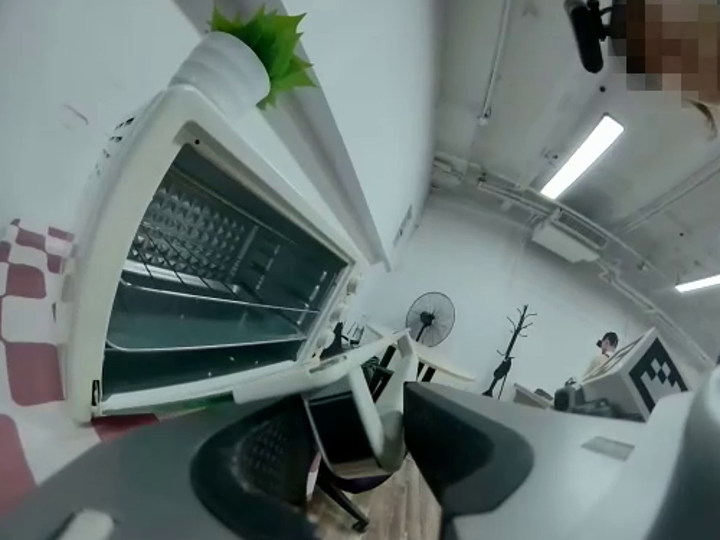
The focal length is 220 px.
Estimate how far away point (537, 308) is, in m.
2.722
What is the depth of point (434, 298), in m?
2.875
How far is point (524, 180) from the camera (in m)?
2.247
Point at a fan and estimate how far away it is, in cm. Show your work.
Location: (431, 318)
Opposite edges: (415, 302), (446, 333)
Span in pixels = √((446 − 415)² + (333 − 302)²) = 44 px
Actual span ≈ 60.9 cm
Distance = focal length × actual span / span in pixels = 220 × 60.9 / 44 = 304.5 cm
